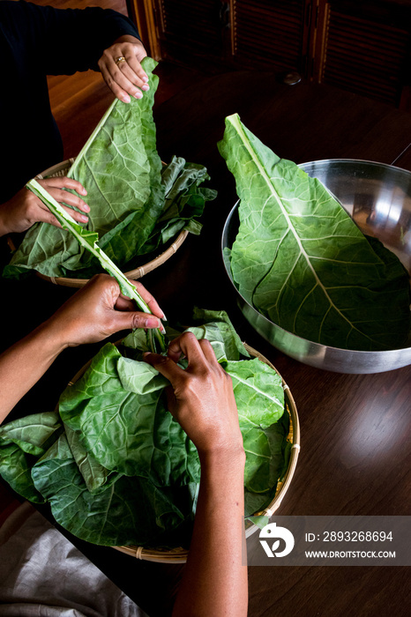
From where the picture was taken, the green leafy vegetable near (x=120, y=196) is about 116 centimetres away.
